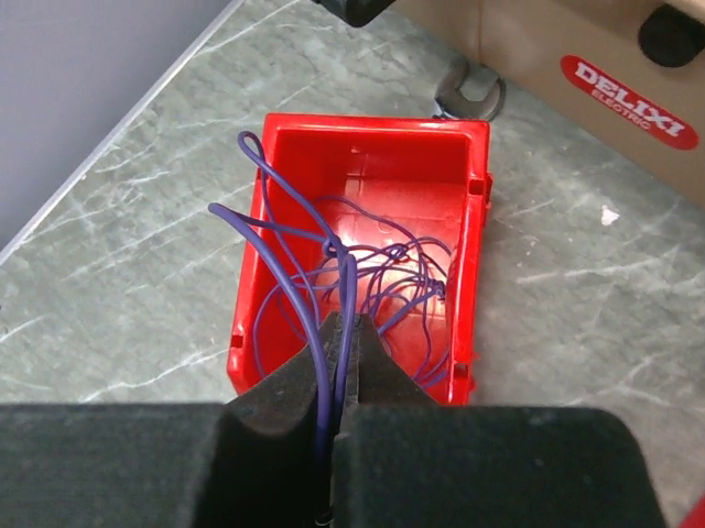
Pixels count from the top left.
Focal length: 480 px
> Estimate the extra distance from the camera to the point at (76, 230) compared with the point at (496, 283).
About 8.9 cm
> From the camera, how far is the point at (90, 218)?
About 38.8 cm
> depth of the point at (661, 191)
About 28.6 cm
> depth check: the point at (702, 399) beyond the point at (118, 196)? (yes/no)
No
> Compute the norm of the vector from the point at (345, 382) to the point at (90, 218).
About 36.9 cm
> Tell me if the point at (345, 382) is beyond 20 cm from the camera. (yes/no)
No
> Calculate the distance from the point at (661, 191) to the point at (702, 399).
About 12.4 cm
